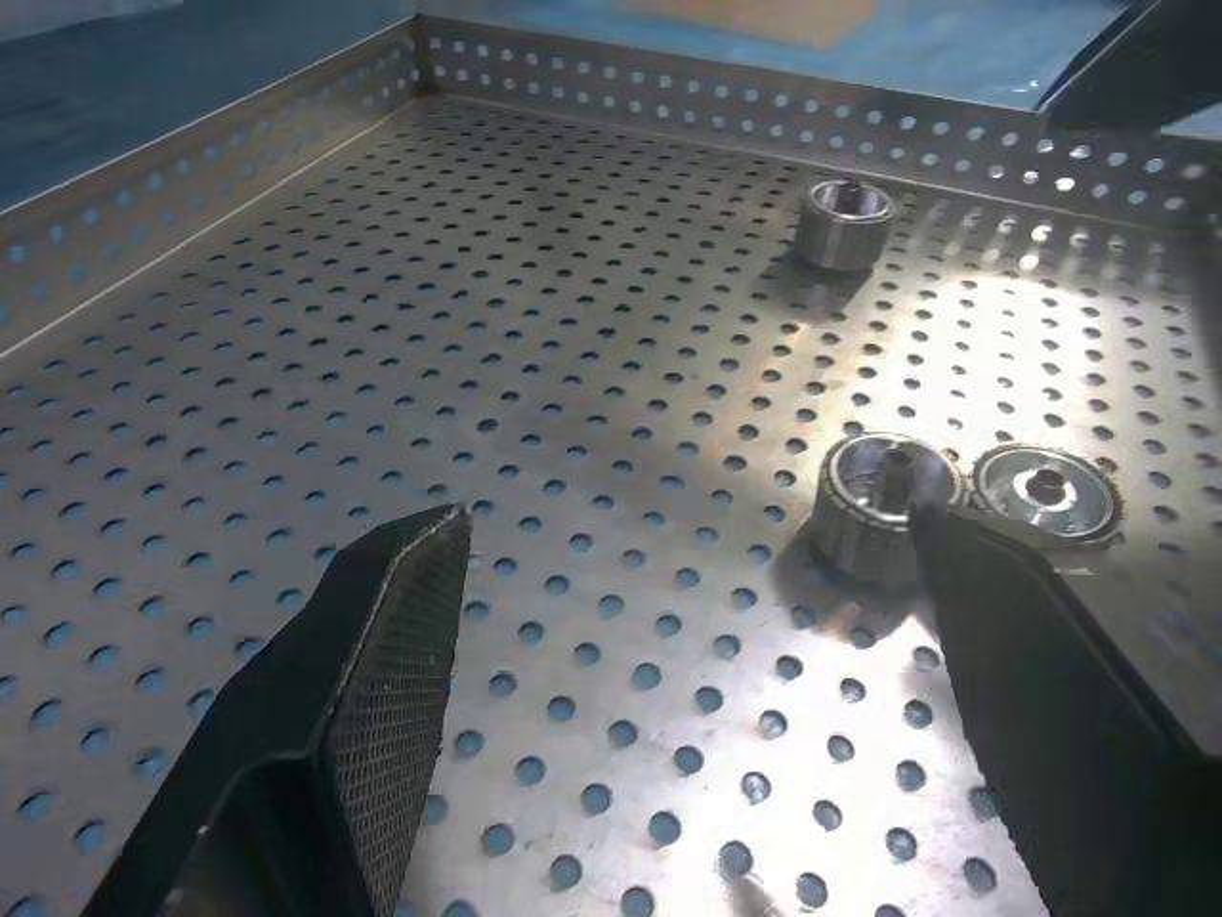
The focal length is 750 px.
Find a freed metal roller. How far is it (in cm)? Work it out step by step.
Location: (846, 214)
Edge pixels: (829, 268), (856, 180)
Size in the image = √((856 - 829)² + (268 - 180)²) = 92 px
Physical size ≈ 3.6 cm
Depth = focal length × physical size / size in the image = 750 × 3.6 / 92 = 29.3 cm
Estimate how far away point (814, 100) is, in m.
0.349
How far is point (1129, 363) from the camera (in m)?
0.253
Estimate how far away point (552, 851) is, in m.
0.143
